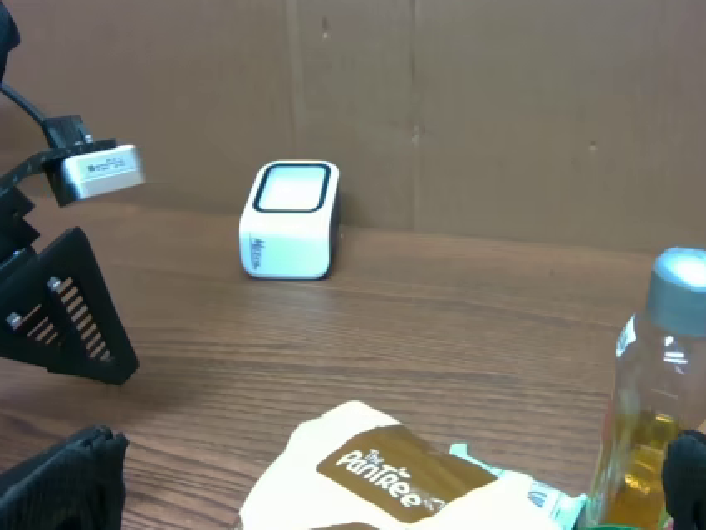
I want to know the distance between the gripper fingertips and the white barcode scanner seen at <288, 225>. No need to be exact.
Around 0.45 metres, I'd say.

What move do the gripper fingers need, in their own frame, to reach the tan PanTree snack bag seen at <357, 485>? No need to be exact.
Move the gripper 0.02 metres to the left, 0.13 metres down and 0.11 metres forward.

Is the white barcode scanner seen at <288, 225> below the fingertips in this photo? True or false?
False.

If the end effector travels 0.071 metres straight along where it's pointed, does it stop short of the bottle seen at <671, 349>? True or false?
True.

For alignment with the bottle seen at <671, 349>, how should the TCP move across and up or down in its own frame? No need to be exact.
To center the bottle seen at <671, 349> on the tool axis, the gripper moves 0.10 metres to the right and 0.05 metres down.

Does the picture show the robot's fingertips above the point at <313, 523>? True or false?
True.

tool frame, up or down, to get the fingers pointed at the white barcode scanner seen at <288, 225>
To aim directly at the white barcode scanner seen at <288, 225>, the end effector must shift, in its own frame, down.

